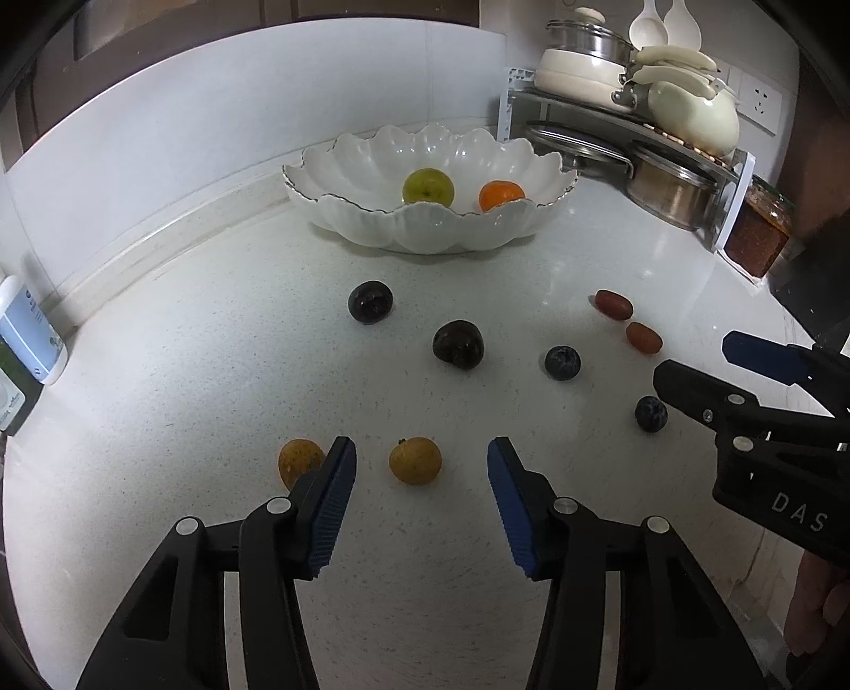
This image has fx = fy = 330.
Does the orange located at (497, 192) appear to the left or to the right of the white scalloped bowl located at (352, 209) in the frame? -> right
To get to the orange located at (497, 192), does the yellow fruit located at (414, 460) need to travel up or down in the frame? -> up
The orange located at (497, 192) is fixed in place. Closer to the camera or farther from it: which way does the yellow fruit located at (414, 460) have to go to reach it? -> farther
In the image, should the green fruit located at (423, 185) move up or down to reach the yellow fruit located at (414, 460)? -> down
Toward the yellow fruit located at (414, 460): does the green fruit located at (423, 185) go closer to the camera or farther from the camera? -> closer
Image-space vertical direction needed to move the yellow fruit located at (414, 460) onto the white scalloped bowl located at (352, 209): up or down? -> up
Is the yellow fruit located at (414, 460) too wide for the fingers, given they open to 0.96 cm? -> yes
